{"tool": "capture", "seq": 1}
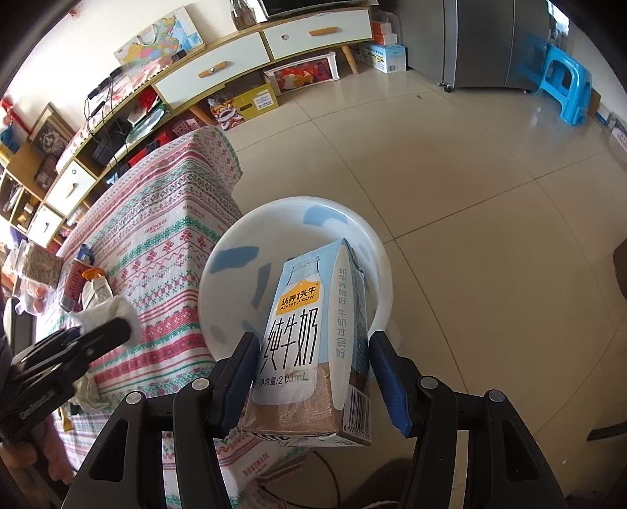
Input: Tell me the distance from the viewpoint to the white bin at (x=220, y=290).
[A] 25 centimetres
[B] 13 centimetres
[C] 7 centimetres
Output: A
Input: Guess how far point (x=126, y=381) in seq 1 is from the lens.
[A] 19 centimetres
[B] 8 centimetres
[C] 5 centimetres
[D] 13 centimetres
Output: A
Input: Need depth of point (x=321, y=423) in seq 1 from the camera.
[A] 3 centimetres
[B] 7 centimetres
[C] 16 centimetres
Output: B
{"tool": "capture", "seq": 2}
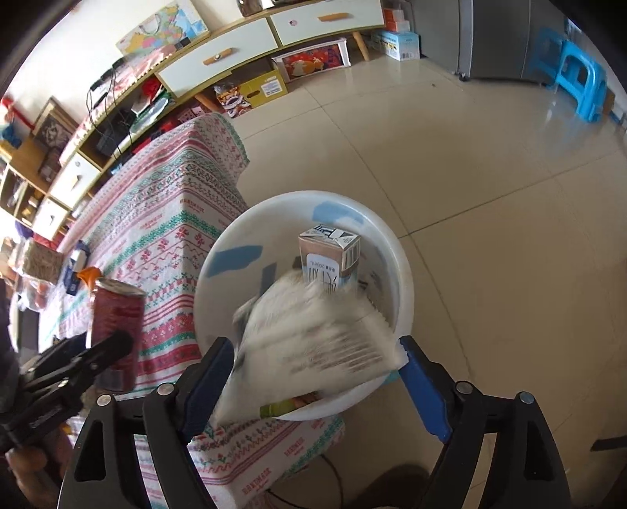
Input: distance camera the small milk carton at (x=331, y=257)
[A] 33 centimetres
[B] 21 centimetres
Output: B
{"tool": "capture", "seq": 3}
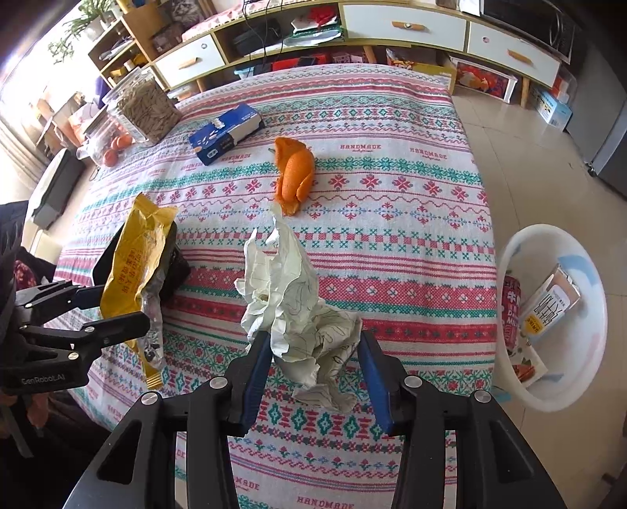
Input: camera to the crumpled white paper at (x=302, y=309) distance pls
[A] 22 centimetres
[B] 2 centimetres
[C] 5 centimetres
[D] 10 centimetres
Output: D
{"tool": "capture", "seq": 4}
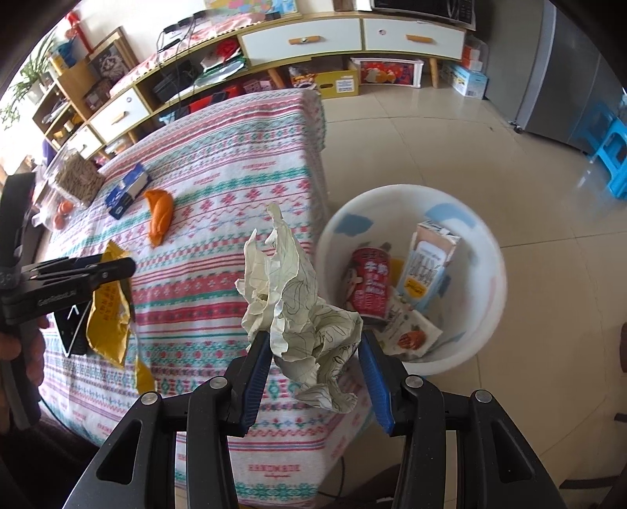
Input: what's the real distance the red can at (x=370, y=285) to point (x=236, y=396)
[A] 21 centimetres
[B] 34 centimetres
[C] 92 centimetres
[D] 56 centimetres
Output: A
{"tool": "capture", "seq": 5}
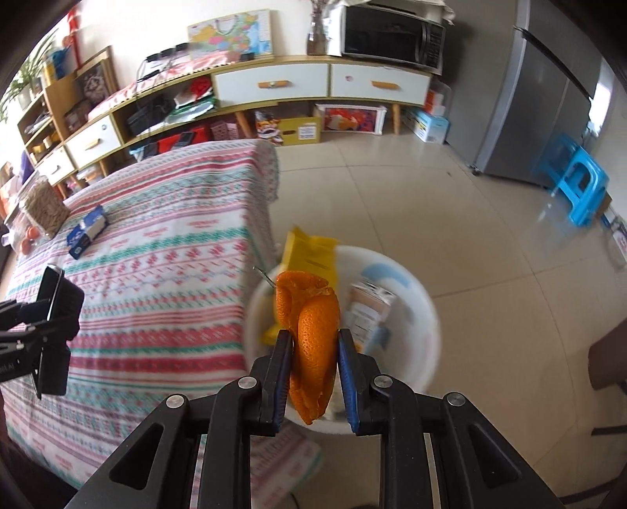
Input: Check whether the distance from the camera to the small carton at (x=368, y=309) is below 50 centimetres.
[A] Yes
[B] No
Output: A
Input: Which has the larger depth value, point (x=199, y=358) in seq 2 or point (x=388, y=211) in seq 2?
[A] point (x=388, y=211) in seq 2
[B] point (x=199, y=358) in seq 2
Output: A
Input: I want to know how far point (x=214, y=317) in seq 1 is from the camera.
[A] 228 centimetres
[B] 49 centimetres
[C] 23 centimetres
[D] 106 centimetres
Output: C
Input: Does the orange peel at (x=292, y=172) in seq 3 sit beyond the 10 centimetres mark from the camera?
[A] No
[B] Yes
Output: B
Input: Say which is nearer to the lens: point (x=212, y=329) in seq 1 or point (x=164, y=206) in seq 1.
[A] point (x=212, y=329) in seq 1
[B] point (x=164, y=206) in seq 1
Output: A
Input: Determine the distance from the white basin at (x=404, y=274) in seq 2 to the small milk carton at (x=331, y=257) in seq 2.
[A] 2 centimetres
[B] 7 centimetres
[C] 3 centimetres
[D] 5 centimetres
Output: B
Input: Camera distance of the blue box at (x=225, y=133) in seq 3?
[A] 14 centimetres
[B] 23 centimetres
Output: B
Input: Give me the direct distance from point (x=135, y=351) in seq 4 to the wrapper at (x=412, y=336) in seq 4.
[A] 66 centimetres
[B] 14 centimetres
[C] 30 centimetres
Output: C
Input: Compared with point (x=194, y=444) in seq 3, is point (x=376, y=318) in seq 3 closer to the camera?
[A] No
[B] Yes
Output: A
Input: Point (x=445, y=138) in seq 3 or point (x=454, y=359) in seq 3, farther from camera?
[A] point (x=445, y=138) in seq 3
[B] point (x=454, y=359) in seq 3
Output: A
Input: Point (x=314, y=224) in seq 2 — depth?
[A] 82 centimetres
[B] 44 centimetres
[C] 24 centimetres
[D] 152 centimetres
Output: C
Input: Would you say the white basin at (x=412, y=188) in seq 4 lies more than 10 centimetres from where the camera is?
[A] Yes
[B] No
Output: A
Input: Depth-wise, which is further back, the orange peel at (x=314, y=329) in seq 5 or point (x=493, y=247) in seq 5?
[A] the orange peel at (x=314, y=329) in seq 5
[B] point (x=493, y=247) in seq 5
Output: B
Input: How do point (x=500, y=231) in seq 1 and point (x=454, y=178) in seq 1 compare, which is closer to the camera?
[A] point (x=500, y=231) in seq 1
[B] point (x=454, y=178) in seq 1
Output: A
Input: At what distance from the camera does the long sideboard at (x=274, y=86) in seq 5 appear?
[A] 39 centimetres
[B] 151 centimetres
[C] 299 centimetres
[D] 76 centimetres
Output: D
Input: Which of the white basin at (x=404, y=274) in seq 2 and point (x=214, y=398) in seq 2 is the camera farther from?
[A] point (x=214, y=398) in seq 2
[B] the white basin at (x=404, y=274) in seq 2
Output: B
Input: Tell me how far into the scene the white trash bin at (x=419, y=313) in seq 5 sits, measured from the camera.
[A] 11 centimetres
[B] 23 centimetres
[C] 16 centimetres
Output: B
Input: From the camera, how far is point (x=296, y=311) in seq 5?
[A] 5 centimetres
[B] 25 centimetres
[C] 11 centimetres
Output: C
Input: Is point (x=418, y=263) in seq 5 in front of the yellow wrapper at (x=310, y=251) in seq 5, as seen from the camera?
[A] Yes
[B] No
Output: B
